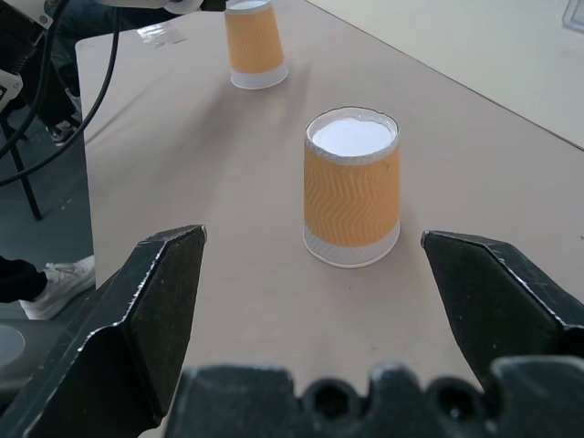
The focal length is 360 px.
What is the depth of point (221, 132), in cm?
39.4
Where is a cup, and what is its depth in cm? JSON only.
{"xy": [351, 146], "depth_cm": 20.9}
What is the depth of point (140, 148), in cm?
38.7
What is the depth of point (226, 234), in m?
0.29
